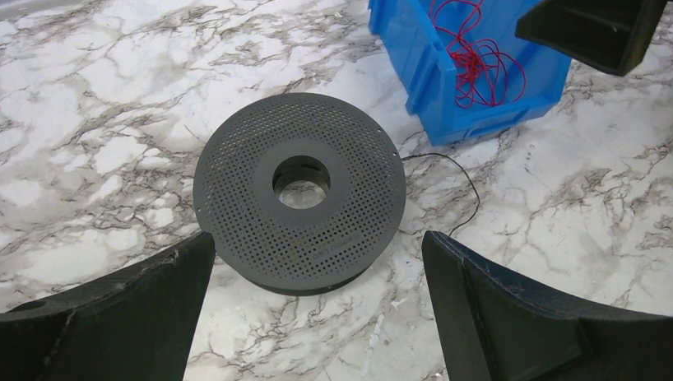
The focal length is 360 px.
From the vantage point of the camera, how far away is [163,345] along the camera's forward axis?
4.05 inches

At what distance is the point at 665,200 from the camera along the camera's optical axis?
0.431 meters

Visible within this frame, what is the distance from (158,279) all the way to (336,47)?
44.4 cm

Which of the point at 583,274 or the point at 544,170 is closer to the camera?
the point at 583,274

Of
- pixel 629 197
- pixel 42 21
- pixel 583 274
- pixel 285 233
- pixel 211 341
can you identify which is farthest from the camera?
pixel 42 21

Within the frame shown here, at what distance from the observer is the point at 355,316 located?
1.174ft

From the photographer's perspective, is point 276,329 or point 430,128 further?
point 430,128

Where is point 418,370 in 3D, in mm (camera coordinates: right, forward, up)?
(80, 343, -176)

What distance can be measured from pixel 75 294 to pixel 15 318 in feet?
0.072

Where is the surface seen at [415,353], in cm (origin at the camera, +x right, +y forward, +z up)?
(7.8, 34.9, -16.1)

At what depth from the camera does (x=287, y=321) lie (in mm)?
352

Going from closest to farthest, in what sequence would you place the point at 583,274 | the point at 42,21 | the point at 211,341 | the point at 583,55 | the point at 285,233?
the point at 583,55 → the point at 285,233 → the point at 211,341 → the point at 583,274 → the point at 42,21

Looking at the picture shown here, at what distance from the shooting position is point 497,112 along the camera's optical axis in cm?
39.3

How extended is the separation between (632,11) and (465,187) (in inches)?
9.92

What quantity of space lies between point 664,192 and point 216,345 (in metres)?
0.549

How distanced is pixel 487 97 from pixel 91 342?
19.15 inches

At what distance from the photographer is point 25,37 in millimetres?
457

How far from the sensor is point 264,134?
351mm

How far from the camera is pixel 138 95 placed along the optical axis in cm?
43.5

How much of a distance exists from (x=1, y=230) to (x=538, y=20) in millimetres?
518

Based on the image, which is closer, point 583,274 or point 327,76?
point 583,274

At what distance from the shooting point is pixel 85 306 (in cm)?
7.2

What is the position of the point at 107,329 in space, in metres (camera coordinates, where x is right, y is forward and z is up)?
(-0.050, 0.077, -0.031)
